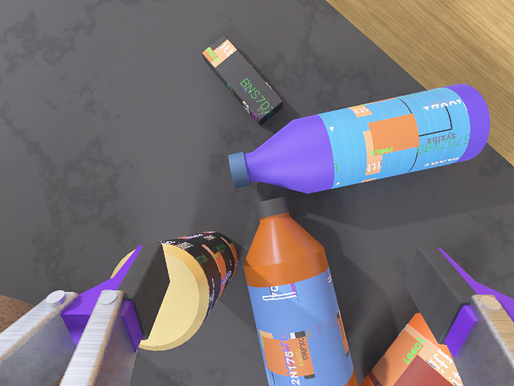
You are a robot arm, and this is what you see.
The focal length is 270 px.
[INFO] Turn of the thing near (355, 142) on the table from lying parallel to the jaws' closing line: 12 degrees
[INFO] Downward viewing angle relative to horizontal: 84 degrees
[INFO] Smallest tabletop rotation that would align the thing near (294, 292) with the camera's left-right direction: 77 degrees
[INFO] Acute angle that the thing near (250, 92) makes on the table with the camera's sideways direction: 50 degrees
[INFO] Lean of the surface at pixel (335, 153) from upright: 73 degrees
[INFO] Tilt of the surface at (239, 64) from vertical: 90 degrees
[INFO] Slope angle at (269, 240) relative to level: 40 degrees
